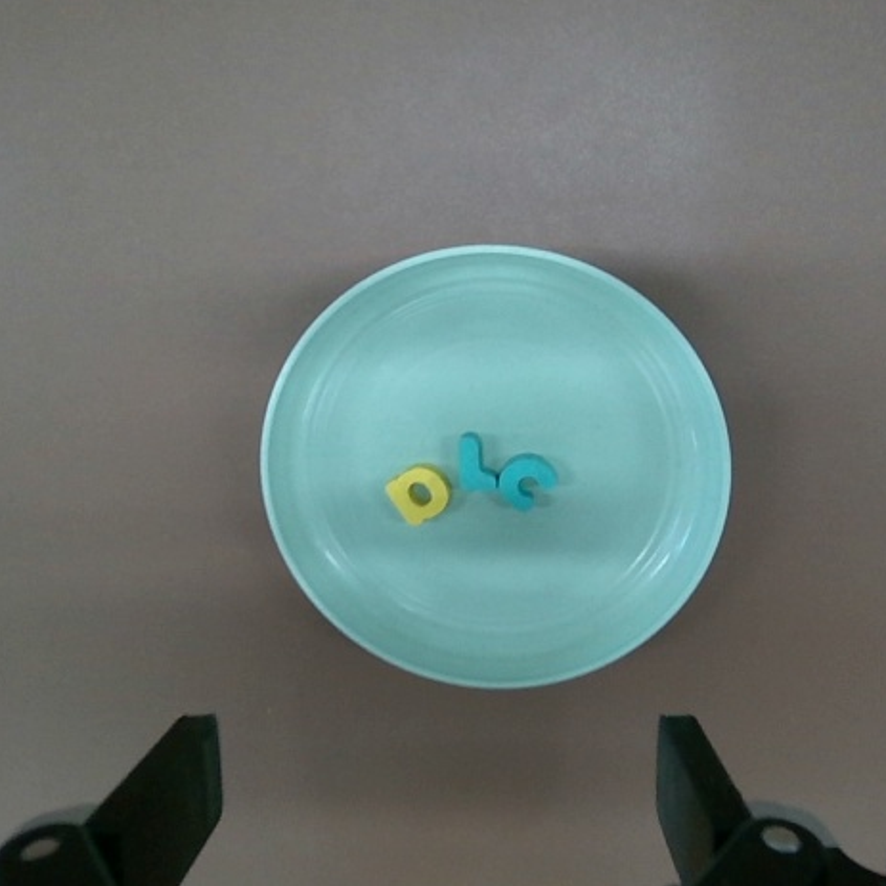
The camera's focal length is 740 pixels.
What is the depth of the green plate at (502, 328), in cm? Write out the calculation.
Physical size ≈ 19.7 cm
Opposite edges: (261, 466), (730, 466)
Apparent size = 730 - 261 = 469 px
Depth = focal length × physical size / apparent size = 740 × 19.7 / 469 = 31.1 cm
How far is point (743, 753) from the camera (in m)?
0.374
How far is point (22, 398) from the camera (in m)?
0.340
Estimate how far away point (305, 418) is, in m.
0.318
